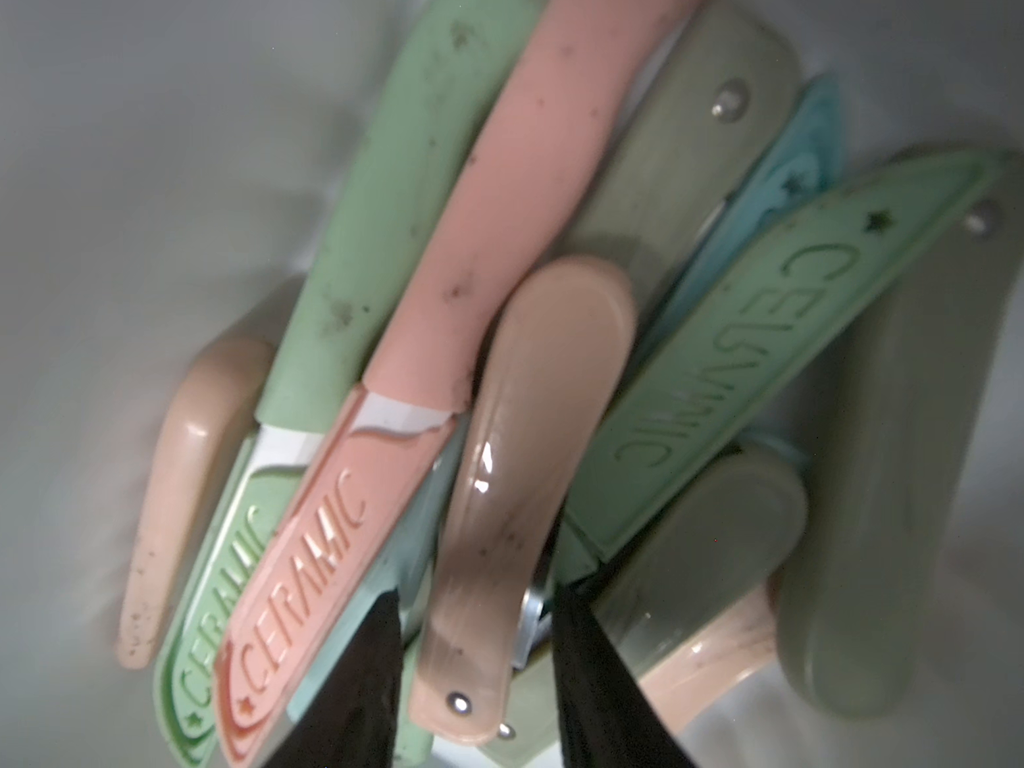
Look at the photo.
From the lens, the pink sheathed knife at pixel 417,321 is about 0.07 metres away.
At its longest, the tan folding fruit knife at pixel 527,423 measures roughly 0.08 metres.
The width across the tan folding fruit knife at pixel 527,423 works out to 0.02 metres.
